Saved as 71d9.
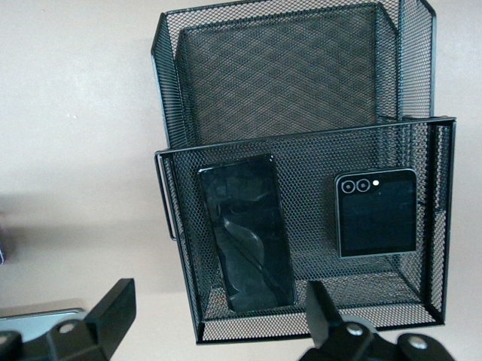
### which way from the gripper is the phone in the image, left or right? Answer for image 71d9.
right

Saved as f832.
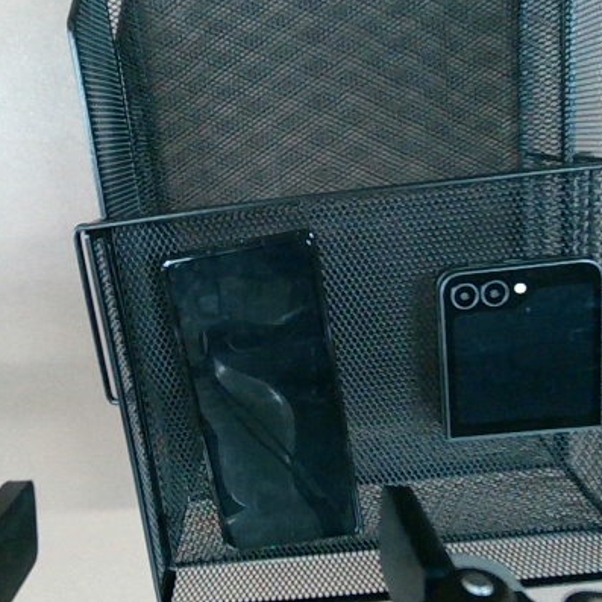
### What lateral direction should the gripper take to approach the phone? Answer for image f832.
right

